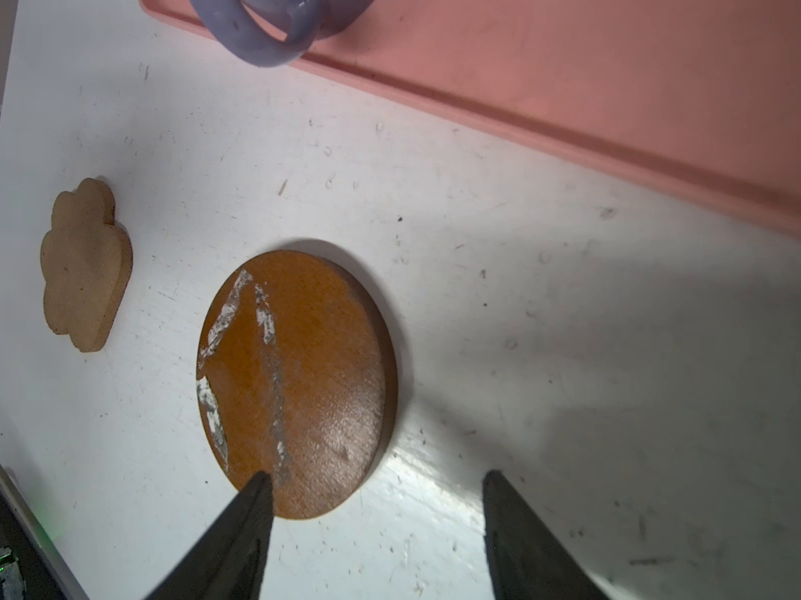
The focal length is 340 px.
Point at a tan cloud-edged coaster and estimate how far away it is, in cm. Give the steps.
Location: (86, 248)
Opposite edges: (61, 334), (108, 188)
Span in the image = sqrt((108 - 61)**2 + (334 - 188)**2) = 153 px
Physical span ~ 11.2 cm
Distance = focal length * physical span / span in the image = 340 * 11.2 / 153 = 24.9 cm
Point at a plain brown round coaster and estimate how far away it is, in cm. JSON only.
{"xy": [297, 386], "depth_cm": 14.5}
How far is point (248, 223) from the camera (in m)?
0.179
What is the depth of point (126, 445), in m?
0.222
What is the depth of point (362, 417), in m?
0.129
